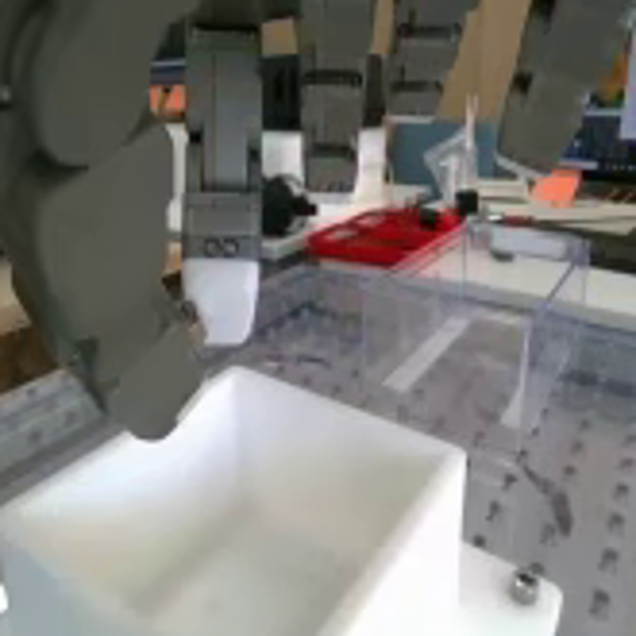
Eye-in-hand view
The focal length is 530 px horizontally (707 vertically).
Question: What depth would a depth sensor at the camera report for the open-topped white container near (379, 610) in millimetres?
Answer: 138mm

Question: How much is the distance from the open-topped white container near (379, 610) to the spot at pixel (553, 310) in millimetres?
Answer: 235mm

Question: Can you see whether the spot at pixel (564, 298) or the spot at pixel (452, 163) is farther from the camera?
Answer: The spot at pixel (452, 163)

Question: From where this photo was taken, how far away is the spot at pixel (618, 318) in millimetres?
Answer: 698mm

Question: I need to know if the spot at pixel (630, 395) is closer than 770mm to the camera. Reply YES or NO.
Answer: YES

